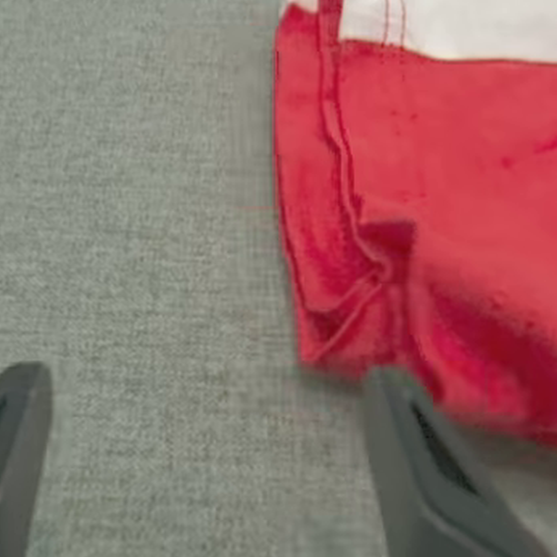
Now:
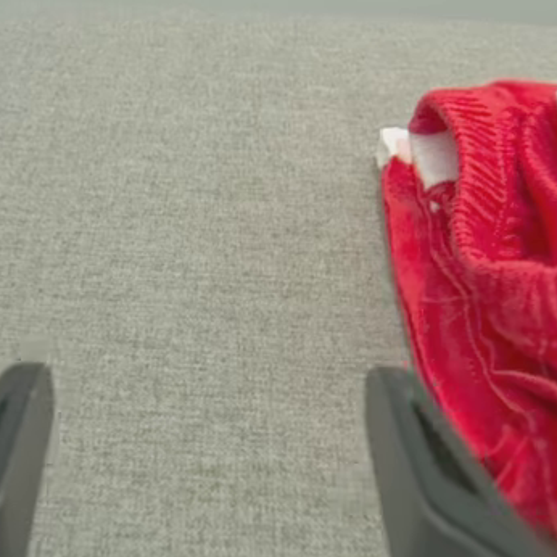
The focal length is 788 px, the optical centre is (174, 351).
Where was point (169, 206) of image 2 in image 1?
[167, 81]
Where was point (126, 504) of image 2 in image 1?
[118, 416]
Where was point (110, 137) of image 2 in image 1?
[98, 7]
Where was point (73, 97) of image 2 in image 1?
out of view
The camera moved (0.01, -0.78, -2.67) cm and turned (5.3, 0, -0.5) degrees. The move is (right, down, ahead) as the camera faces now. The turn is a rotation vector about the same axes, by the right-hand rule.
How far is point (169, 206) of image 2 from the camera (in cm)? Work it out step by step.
Same point in image 1: (167, 81)
Lens distortion: small
With the camera's turn undone = (167, 81) rotated by (-5.3, 0, 0.5) degrees = (169, 160)
Disparity in y = 160 - 206 = -46 px
Pixels from centre = 160 - 351 = -191 px
Depth = (focal length * move down - pixels from centre * move ahead) / disparity = (788 * (-0.78) - (-191) * (-2.67)) / (-46) = (-614.64 - 509.97) / (-46) = -1124.61 / (-46) = 24.4 cm
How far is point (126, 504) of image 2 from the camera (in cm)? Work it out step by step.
Same point in image 1: (118, 416)
Lens distortion: small
With the camera's turn undone = (118, 416) rotated by (-5.3, 0, 0.5) degrees = (116, 490)
Disparity in y = 490 - 504 = -14 px
Pixels from centre = 490 - 351 = 139 px
Depth = (focal length * move down - pixels from centre * move ahead) / disparity = (788 * (-0.78) - 139 * (-2.67)) / (-14) = (-614.64 - (-371.13)) / (-14) = -243.51 / (-14) = 17.4 cm
